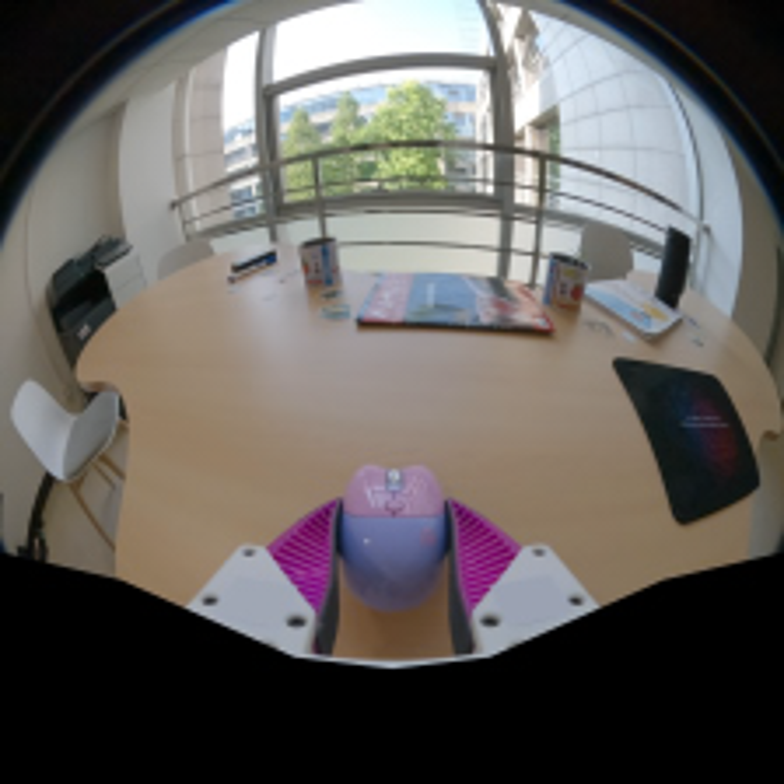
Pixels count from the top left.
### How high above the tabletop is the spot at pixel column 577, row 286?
4.9 cm

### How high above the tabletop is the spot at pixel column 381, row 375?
0.0 cm

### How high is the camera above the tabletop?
20.5 cm

